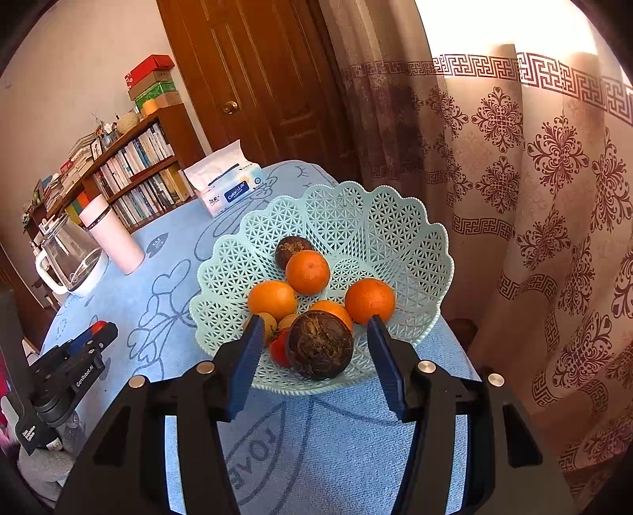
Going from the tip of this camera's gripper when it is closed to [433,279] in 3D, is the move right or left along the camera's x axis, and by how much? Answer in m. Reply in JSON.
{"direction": "right", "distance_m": 0.085}

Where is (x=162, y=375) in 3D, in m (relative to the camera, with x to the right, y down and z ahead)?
(-0.157, 0.120, 0.195)

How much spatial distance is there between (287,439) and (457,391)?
0.126 meters

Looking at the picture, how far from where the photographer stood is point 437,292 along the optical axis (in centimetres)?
14.2

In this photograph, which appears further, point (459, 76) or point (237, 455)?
point (459, 76)

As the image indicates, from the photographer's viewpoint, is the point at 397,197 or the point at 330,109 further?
the point at 330,109

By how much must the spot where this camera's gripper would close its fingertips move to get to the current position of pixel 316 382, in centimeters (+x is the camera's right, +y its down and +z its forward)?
(0.0, 3.6, 0.1)

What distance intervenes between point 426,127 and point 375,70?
0.831ft

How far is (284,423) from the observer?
0.470 feet

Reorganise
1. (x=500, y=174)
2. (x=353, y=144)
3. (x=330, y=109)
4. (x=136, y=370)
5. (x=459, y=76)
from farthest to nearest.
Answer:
(x=353, y=144)
(x=330, y=109)
(x=500, y=174)
(x=459, y=76)
(x=136, y=370)

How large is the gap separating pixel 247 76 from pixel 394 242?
1.212 meters

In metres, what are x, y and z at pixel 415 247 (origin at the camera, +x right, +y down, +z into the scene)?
(0.087, -0.010, 0.195)

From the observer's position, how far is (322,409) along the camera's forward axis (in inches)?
5.72

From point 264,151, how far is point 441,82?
0.979 metres

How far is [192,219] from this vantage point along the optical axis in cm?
44.4

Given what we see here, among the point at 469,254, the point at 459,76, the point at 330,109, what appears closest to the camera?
the point at 459,76

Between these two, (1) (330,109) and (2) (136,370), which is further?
(1) (330,109)

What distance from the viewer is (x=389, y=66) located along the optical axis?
572 mm

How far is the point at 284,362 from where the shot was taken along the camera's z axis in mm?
153

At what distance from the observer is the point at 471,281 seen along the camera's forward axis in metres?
0.626

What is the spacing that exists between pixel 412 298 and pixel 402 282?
24 mm

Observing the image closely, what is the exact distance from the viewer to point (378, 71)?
0.585 m

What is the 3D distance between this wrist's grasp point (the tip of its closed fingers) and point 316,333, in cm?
0.5

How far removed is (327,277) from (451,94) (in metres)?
0.470

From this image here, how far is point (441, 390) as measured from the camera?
0.202 ft

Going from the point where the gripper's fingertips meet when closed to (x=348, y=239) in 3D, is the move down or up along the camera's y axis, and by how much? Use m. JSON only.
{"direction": "up", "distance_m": 0.057}

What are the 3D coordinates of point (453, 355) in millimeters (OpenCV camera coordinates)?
(101, 70, 145)
